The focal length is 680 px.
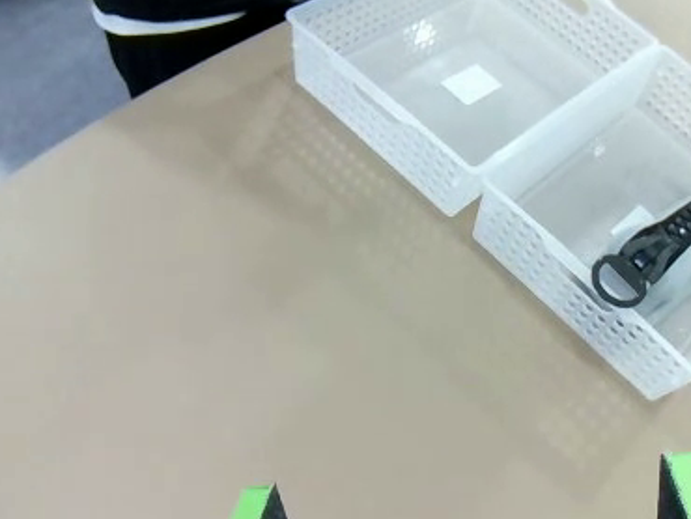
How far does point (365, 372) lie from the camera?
46.1 centimetres

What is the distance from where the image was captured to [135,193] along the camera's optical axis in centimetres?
51.6

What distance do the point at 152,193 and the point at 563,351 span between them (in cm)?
33.9

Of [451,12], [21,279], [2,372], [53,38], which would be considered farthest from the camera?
[53,38]

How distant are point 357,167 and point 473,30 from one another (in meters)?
0.227

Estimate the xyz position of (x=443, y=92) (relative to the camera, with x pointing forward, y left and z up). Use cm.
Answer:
(61.0, -8.8, 15.5)

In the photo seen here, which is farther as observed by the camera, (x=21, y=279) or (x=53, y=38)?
(x=53, y=38)

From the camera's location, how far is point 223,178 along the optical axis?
534 millimetres

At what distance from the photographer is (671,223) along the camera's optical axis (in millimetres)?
449

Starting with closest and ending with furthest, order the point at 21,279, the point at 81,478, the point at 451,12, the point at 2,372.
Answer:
the point at 81,478 < the point at 2,372 < the point at 21,279 < the point at 451,12

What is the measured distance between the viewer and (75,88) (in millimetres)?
1802

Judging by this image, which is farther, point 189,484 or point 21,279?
point 21,279

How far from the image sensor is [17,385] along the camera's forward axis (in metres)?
0.426

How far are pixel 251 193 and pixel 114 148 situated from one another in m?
0.125

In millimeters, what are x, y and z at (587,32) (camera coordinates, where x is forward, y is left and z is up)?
(634, -241, 235)

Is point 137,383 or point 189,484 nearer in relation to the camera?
point 189,484

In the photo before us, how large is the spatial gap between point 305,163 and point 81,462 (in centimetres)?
28.9

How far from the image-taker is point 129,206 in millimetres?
510

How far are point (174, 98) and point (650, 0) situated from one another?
59.3cm

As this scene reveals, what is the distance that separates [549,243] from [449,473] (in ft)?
0.559

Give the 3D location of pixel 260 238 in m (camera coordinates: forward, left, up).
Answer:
(0.509, 0.064, 0.016)

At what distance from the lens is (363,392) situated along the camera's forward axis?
1.485 feet

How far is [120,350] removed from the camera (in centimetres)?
44.9
